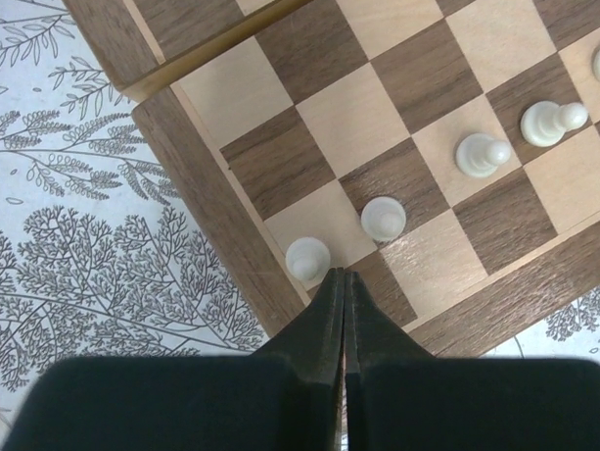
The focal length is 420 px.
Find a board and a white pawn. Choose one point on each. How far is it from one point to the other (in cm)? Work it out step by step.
Board: at (318, 122), depth ≈ 14.9 cm
White pawn: at (548, 120), depth ≈ 14.5 cm
Gap in the image plane ≈ 8.0 cm
Depth gap = 14.9 − 14.5 = 0.4 cm
Straight-line distance = √(gap in the image plane² + depth gap²) = √(8.0² + 0.4²) = 8.0 cm
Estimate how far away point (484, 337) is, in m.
0.16
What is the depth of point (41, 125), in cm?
17.0
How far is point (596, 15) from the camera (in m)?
0.15
